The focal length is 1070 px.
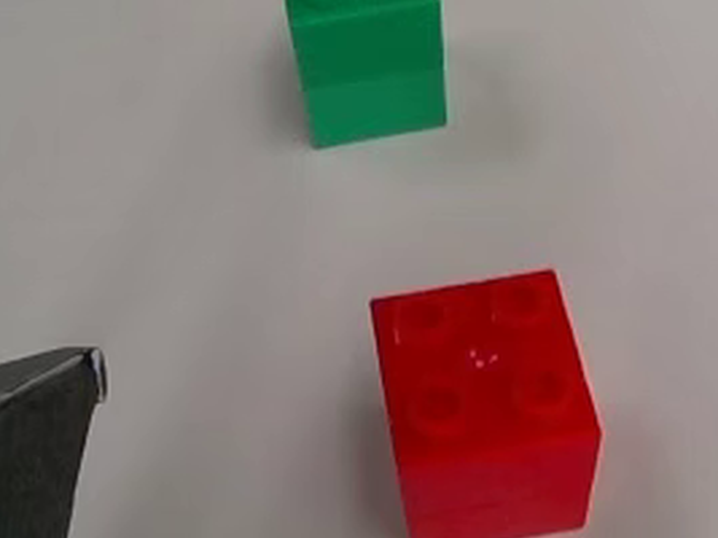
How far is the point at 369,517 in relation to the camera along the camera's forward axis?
0.590 feet

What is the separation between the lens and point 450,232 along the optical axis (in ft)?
0.709

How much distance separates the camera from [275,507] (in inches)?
7.19

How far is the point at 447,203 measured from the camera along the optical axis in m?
0.221

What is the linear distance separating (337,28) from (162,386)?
75 millimetres

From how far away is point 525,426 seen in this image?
14.5 cm

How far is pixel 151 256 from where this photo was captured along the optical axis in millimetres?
218

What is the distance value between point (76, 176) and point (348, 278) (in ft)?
0.216

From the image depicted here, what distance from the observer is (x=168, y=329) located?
207 millimetres

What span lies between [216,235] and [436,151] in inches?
1.97

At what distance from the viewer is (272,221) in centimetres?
22.1

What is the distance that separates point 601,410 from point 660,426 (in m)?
0.011

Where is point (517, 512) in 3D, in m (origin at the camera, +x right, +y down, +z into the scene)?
(0.024, 0.037, 0.162)

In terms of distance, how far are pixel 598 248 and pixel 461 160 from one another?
0.036 m

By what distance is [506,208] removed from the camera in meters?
0.218

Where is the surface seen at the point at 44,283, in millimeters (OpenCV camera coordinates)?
(-63, 3, 215)

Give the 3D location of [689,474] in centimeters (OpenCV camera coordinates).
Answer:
(5.6, 3.5, 17.9)

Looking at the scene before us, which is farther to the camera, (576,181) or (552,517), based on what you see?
(576,181)

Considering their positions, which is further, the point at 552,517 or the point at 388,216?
the point at 388,216

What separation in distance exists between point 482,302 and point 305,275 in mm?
63
